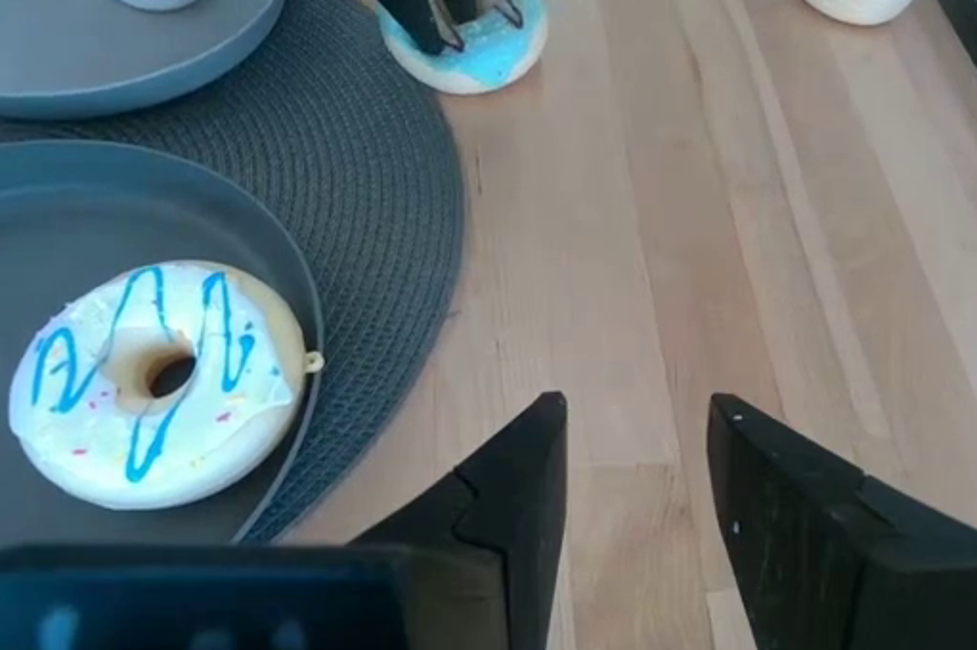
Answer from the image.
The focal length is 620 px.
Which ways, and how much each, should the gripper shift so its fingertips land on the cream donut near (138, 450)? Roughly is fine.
left: 5 inches / down: 1 inch / forward: 2 inches
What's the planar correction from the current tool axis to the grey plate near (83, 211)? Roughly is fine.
left: 8 inches / up: 1 inch
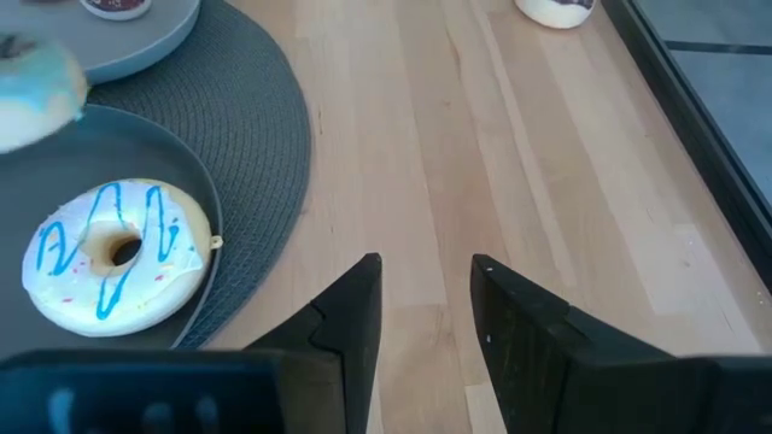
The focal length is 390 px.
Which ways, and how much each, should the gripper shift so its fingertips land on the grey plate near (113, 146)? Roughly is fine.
left: 7 inches / up: 0 inches / forward: 6 inches
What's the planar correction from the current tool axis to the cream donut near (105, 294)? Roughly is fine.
left: 5 inches / down: 2 inches
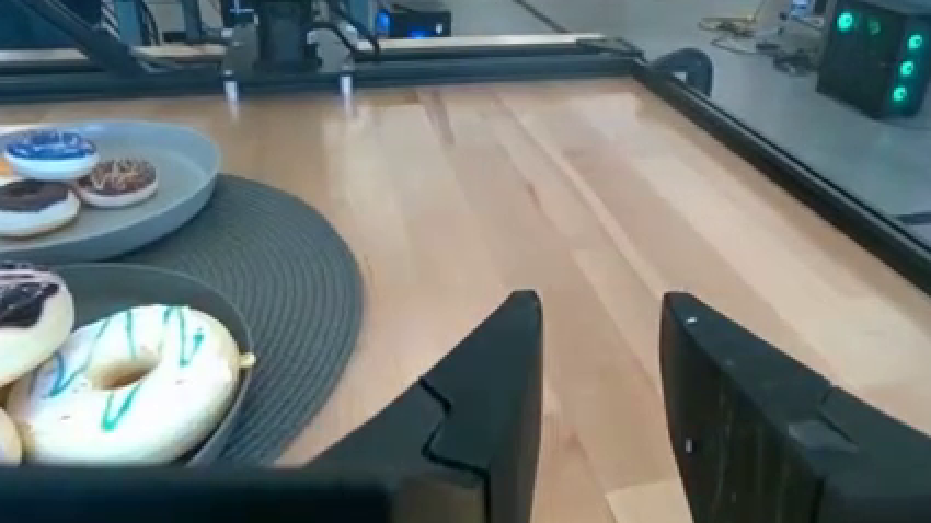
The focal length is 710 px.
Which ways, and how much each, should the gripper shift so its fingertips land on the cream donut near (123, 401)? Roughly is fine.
left: 6 inches / down: 4 inches / forward: 5 inches
